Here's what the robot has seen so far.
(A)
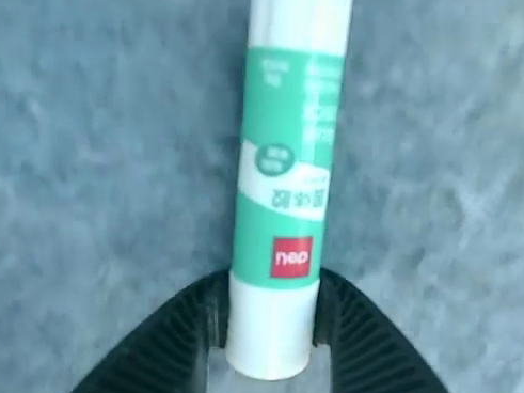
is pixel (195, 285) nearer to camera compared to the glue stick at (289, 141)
No
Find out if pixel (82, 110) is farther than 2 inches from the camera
Yes
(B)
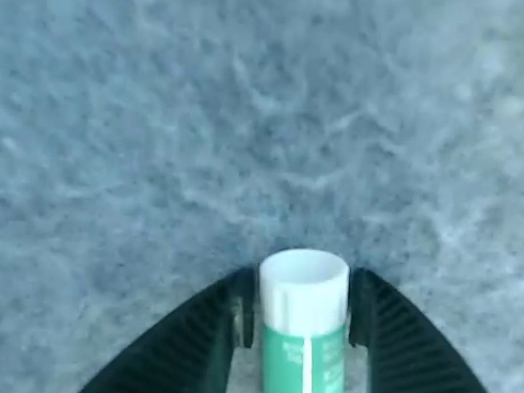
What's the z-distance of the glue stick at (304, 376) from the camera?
About 4.3 inches
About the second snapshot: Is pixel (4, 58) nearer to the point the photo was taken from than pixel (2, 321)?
Yes
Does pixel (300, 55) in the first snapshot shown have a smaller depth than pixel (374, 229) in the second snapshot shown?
Yes
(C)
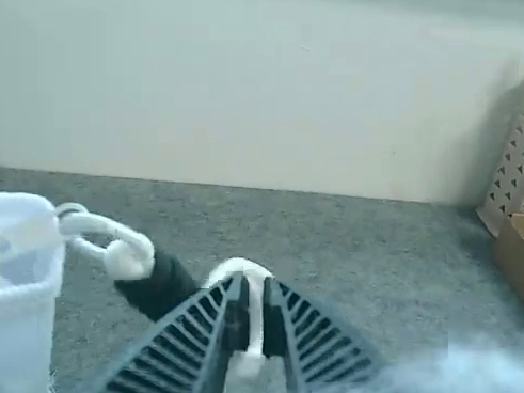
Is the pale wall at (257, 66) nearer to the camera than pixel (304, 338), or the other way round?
Pixel (304, 338)
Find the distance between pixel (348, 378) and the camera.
About 3.6 inches
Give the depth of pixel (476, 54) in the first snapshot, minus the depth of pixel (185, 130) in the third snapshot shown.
-16.8 inches
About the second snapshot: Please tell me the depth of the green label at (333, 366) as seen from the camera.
About 4.3 inches
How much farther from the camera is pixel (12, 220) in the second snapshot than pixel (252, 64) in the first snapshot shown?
0.9 inches
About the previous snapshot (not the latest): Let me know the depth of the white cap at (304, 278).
About 4.1 inches
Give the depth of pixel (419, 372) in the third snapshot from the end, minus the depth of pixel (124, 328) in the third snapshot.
-10.5 inches
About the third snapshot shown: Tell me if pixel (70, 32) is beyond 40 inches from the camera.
No
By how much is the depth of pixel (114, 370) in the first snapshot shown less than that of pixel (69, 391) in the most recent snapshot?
8.5 inches
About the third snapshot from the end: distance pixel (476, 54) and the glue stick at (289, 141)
About 1.8 inches
